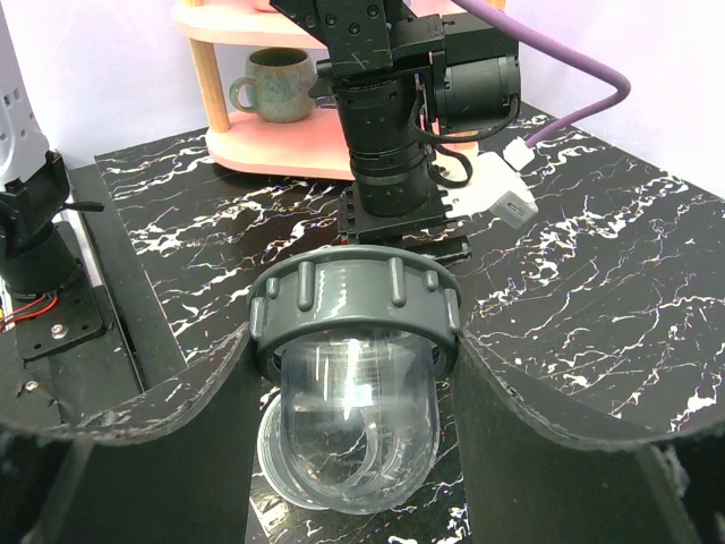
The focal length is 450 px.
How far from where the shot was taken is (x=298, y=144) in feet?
2.071

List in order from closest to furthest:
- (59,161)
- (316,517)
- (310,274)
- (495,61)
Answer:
(310,274)
(495,61)
(316,517)
(59,161)

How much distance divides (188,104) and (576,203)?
61.6 cm

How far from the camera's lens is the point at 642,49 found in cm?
62.6

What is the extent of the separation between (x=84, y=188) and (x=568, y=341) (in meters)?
0.646

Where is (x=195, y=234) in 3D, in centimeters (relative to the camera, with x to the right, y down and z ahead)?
(-20.6, -5.1, 53.2)

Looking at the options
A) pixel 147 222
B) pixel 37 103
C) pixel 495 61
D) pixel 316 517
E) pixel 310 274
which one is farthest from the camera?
pixel 37 103

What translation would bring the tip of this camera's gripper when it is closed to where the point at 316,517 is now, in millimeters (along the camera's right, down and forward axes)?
(-34, 152, 165)

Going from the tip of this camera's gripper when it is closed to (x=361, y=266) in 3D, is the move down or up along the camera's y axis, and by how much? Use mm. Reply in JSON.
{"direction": "up", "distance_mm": 22}

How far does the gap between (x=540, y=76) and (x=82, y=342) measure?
0.795m

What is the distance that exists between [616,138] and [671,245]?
25.1cm

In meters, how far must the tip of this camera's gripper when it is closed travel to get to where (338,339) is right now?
0.035

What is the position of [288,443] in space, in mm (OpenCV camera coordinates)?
(-21, 45, 120)

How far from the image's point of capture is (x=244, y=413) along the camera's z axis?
0.102m

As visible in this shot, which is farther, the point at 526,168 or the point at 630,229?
the point at 526,168

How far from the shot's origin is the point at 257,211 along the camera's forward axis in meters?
0.565

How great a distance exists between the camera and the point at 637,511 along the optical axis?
46mm

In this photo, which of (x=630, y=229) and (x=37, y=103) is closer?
(x=630, y=229)

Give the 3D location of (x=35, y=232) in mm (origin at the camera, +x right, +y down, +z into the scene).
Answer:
(-291, -39, 385)

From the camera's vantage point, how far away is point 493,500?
0.276 ft

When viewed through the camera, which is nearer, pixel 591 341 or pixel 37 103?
pixel 591 341

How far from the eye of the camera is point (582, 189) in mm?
617

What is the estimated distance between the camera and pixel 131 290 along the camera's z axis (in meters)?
0.469

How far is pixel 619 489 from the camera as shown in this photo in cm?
4.9

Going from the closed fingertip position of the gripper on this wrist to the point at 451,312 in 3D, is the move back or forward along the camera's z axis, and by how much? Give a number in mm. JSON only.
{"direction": "back", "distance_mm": 23}

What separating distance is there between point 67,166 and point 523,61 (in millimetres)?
788

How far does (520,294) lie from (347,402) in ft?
1.302
